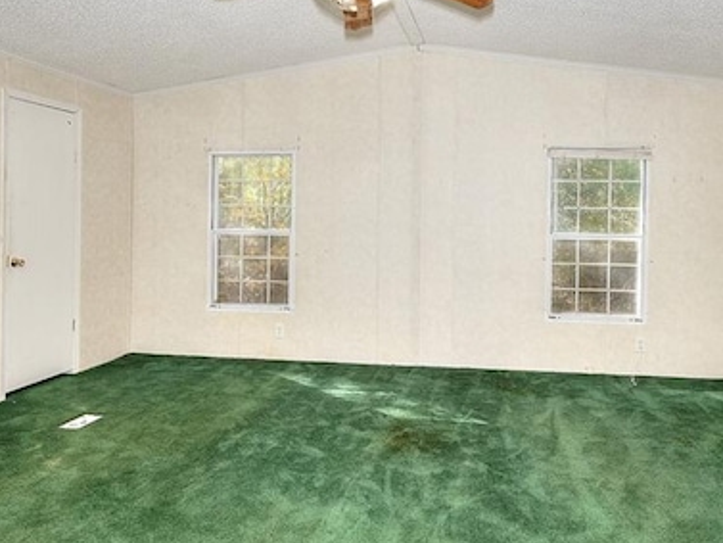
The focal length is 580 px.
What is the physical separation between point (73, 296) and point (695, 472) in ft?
15.3

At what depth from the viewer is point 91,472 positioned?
3149 mm

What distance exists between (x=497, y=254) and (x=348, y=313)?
1.43 meters

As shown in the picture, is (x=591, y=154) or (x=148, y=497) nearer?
(x=148, y=497)

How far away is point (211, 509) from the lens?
8.96ft

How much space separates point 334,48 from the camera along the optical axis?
4761 mm

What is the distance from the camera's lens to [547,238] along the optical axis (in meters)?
4.80

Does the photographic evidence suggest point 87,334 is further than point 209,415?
Yes

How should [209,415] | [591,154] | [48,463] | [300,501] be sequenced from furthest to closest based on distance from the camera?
[591,154] > [209,415] > [48,463] > [300,501]

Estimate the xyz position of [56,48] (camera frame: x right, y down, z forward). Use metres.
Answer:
(-2.12, -1.58, 4.18)

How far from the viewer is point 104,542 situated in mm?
2500

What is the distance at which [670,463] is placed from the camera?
3.04 metres

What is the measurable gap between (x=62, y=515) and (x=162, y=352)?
3035 millimetres

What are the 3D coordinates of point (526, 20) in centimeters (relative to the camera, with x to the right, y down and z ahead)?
(114, -173, 376)

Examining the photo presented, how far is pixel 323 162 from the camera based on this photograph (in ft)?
17.0

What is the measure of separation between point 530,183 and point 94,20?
3.41 meters

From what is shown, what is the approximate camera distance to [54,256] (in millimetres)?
4817

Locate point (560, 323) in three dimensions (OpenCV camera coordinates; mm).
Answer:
(1720, 437, 4848)

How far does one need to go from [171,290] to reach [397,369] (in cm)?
227

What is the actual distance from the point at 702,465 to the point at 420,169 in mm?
3037

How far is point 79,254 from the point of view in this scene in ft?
16.6

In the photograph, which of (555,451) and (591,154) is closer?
(555,451)

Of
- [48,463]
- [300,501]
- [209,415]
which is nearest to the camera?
[300,501]
